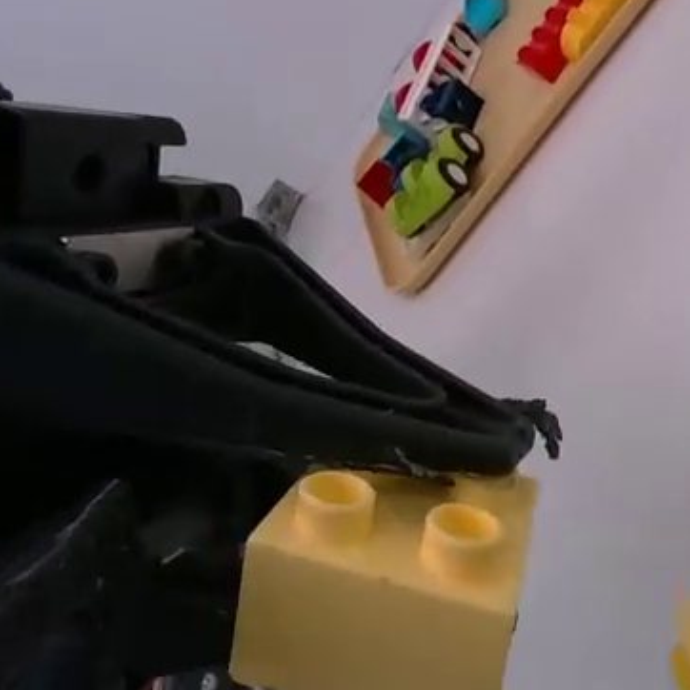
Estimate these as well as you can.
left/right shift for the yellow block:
0.9 cm to the left.
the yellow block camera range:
8.6 cm.
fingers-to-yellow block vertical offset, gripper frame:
0.4 cm down.
